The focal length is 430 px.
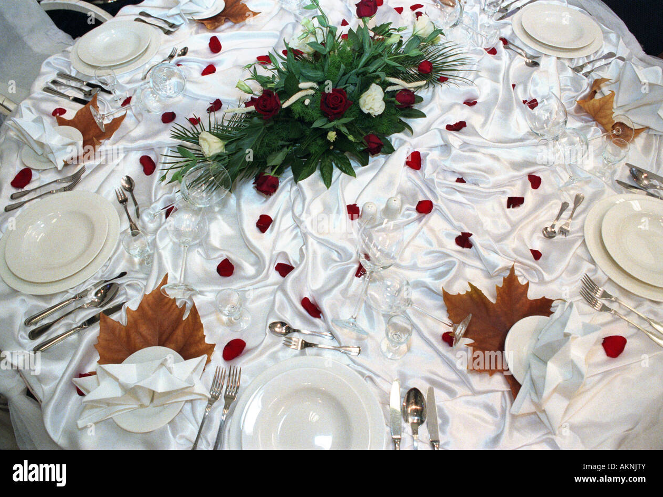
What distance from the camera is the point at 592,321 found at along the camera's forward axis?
1.24 m

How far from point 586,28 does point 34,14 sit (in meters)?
2.76

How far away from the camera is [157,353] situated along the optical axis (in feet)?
3.76

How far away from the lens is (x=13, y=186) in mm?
1534

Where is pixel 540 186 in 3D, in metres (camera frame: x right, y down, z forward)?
(0.74, -0.22, 1.53)

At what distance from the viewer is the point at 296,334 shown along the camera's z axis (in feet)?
4.04

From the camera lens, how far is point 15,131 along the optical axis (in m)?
1.57

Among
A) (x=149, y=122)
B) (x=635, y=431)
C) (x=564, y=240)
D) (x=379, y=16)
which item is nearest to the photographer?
(x=635, y=431)

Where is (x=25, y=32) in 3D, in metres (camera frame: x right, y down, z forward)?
(-1.62, -1.14, 2.27)

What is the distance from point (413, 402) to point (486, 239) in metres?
0.60

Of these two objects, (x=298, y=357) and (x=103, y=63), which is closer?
(x=298, y=357)

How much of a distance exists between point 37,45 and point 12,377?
1.94 m

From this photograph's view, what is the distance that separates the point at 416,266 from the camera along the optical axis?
4.43 ft

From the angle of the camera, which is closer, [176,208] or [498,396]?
[498,396]

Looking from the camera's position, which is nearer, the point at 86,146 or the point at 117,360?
the point at 117,360

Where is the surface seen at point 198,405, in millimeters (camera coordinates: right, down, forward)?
(-344, 405, 1113)

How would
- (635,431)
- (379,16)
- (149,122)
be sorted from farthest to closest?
(379,16), (149,122), (635,431)

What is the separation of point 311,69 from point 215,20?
79 cm

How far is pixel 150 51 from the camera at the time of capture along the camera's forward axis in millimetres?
1916

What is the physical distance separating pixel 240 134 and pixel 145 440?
990 millimetres

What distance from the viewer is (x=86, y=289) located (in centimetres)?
130

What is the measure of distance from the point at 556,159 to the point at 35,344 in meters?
1.80

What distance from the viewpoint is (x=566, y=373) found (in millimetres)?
1050
